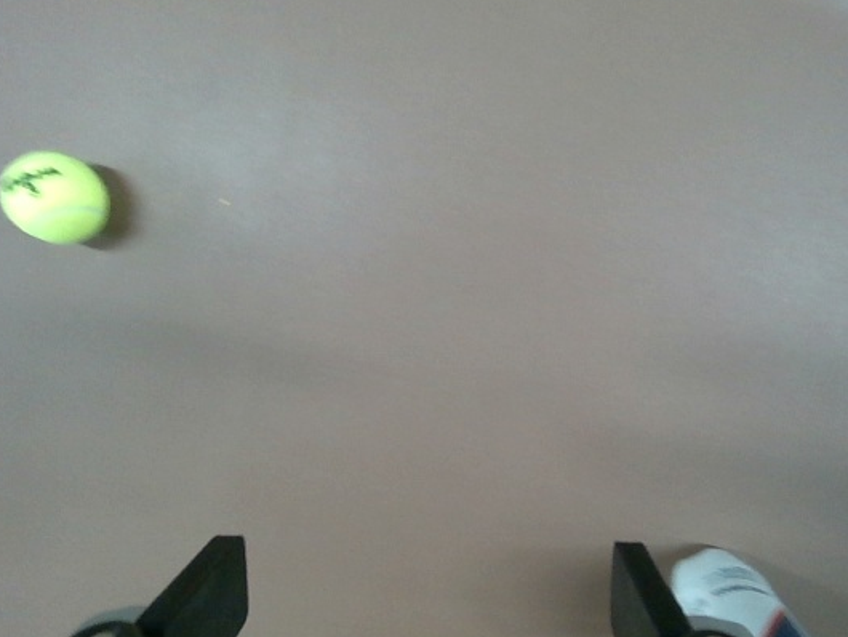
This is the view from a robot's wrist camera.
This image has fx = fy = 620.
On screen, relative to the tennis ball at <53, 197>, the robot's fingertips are lower.
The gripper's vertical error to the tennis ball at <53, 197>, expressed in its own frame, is 14 cm up.
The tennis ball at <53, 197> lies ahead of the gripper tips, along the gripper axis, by 30 cm.
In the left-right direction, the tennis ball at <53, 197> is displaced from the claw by 30 cm to the left.
